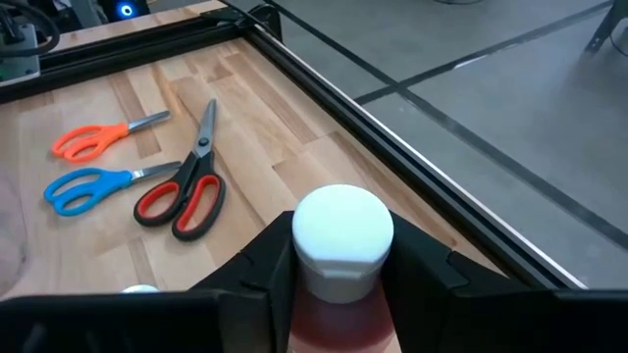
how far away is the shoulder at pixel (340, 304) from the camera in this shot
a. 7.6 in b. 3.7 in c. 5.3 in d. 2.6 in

b.

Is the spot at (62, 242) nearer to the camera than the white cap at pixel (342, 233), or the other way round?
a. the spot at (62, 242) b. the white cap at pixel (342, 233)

b.

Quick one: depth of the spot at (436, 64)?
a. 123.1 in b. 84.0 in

b.

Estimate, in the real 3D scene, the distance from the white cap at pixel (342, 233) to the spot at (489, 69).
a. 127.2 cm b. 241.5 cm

b.

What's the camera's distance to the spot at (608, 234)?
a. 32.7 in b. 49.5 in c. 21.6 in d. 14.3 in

b.

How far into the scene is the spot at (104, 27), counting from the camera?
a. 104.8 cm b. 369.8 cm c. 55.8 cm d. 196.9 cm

c.

